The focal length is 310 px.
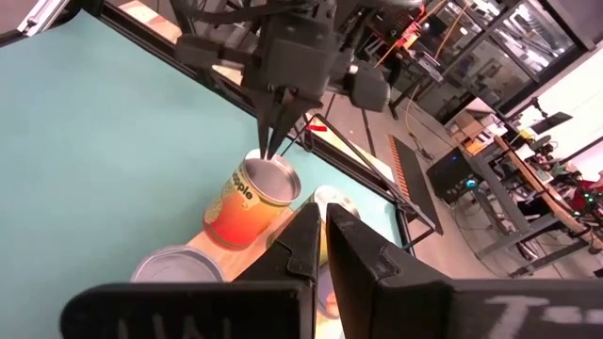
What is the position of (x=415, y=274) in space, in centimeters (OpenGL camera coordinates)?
(2.2, -2.1, -5.9)

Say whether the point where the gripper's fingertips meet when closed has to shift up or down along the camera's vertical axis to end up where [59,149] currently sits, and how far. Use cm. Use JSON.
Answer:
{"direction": "up", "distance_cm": 4.0}

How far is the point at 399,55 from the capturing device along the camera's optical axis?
13.847 feet

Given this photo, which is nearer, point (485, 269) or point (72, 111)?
point (72, 111)

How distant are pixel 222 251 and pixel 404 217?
507 millimetres

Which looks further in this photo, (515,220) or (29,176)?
(515,220)

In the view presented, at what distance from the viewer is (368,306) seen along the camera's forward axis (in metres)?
0.063

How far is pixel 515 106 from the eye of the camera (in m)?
4.120

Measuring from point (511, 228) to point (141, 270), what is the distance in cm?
399.5

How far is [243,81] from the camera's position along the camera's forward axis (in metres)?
0.252

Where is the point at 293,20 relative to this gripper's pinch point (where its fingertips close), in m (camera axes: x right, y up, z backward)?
(-0.016, 0.125, -0.110)

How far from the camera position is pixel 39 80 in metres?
0.380

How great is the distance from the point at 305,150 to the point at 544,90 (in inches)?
186.74

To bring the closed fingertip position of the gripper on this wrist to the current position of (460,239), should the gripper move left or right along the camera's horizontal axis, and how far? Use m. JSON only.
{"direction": "right", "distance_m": 1.650}

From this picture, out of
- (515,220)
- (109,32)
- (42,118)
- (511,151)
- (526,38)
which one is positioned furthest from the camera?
(526,38)

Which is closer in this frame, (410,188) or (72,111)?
(72,111)

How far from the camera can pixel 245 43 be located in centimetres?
24.9

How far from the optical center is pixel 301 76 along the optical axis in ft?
0.687

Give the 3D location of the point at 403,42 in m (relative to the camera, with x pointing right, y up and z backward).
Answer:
(1.356, 1.646, -3.996)

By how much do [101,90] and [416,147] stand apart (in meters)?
4.436

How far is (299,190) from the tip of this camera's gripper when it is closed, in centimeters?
20.9

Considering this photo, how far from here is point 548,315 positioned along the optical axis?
36 mm

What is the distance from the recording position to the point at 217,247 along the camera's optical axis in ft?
1.088

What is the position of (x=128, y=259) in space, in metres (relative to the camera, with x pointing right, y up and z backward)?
(-0.175, -0.093, -0.310)

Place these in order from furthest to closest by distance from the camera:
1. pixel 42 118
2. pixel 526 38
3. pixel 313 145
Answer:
pixel 526 38 > pixel 313 145 > pixel 42 118

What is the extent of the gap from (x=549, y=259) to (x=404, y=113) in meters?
2.792

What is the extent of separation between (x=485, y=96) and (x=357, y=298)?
5148 millimetres
